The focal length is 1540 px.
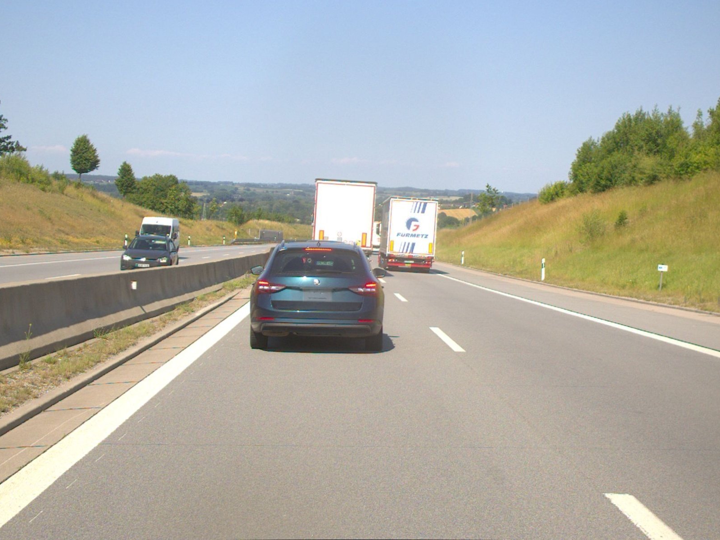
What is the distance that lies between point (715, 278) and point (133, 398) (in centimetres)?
3774

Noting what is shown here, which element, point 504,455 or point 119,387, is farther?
point 119,387

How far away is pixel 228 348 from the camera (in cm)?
2115

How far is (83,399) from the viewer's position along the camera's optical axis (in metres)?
14.9

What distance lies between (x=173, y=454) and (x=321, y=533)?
10.3ft

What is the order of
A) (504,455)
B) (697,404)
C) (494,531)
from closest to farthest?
(494,531), (504,455), (697,404)

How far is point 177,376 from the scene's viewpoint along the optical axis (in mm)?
16876

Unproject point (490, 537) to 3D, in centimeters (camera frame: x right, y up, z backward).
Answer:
(68, -138, -801)

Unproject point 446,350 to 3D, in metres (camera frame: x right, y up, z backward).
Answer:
(1.20, -1.12, -21.55)

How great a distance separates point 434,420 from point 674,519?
4.75 m

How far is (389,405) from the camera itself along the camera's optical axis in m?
14.2

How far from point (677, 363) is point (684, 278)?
34013 millimetres

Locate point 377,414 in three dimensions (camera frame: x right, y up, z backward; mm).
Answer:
(150, -1254, -13506)

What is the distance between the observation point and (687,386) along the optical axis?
16757mm

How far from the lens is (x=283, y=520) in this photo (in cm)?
849

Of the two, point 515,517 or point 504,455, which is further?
point 504,455

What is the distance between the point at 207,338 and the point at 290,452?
12.2 metres

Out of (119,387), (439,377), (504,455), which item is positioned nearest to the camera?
(504,455)

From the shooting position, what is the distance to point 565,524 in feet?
27.6

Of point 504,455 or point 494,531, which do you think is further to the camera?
point 504,455

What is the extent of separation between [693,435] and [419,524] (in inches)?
186

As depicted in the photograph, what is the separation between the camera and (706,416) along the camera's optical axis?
13735 millimetres

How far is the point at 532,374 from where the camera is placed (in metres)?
17.9
